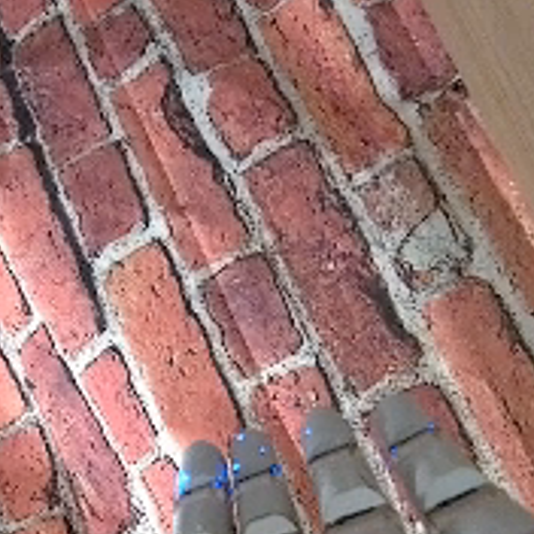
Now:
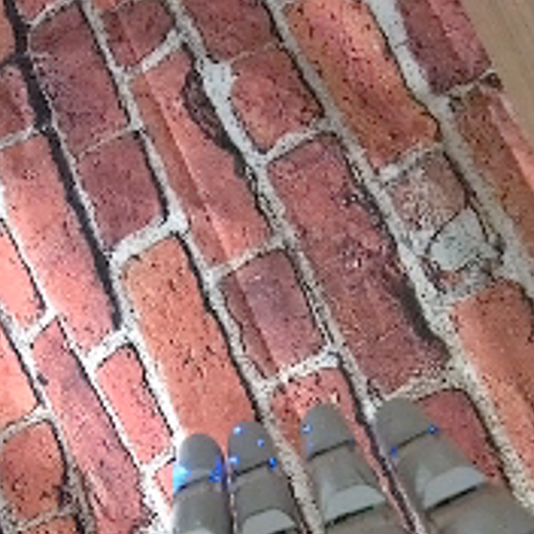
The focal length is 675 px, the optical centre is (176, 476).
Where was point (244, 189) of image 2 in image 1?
[222, 196]
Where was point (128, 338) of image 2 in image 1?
[112, 341]
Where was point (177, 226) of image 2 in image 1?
[158, 232]
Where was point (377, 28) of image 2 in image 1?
[348, 38]
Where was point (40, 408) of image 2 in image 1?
[29, 412]
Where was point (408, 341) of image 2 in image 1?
[382, 339]
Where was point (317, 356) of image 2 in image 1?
[294, 356]
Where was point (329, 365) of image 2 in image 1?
[307, 364]
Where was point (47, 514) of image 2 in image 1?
[37, 515]
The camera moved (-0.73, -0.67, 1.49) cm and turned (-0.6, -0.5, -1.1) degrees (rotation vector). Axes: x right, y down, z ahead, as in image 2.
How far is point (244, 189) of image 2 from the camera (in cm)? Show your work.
In image 1: (222, 196)
Lens distortion: small, but non-square pixels can throw off triangulation
Depth ≈ 52.4 cm
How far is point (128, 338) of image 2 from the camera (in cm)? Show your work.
In image 1: (112, 341)
Lens distortion: small, but non-square pixels can throw off triangulation
Depth ≈ 53.7 cm
